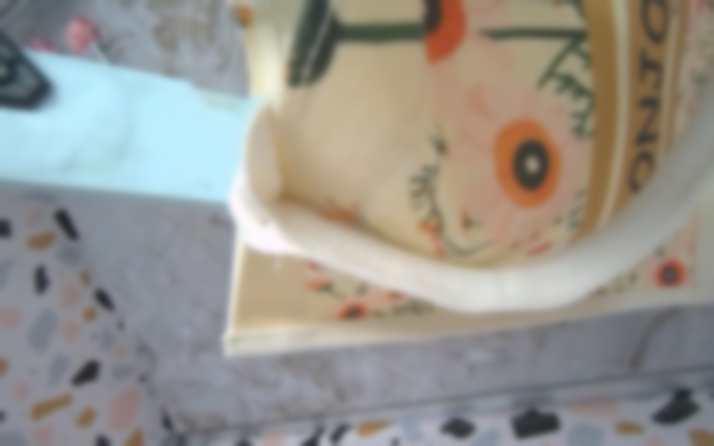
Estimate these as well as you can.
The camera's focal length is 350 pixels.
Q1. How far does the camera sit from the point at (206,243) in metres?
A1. 0.543 m

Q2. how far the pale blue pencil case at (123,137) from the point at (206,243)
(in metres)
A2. 0.385 m

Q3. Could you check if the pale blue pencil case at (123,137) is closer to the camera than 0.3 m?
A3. yes

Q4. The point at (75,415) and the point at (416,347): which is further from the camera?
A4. the point at (75,415)

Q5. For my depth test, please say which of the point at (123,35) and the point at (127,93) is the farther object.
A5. the point at (123,35)

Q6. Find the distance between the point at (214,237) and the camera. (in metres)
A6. 0.534 m

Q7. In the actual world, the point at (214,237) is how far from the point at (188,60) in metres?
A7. 0.232 m

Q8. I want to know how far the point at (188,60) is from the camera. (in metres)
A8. 0.464 m

